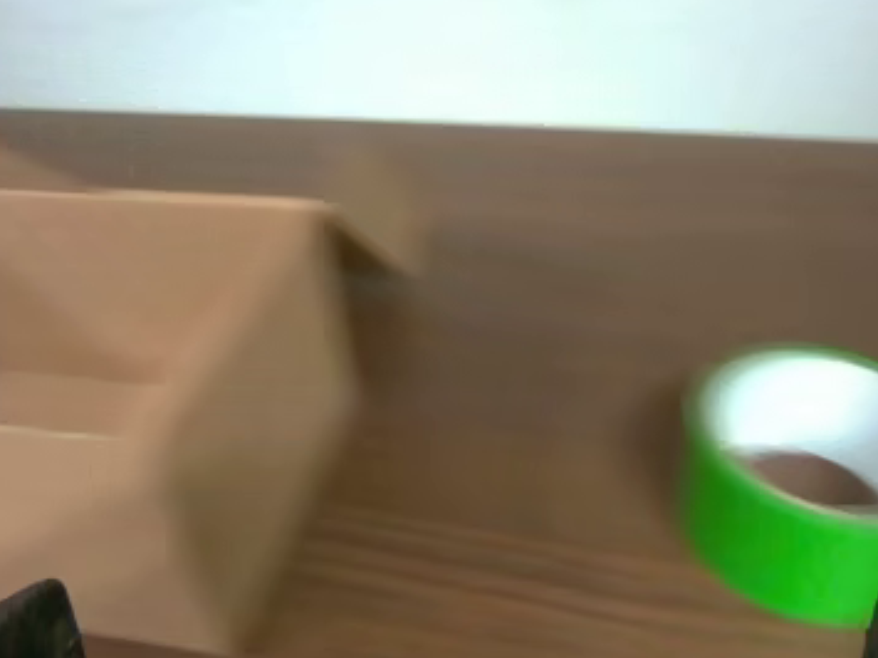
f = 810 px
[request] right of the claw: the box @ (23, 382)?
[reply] No
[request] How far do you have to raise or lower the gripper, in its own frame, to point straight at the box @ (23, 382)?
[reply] It's 115 mm down.
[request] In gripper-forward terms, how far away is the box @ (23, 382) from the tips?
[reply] Estimated 271 mm.
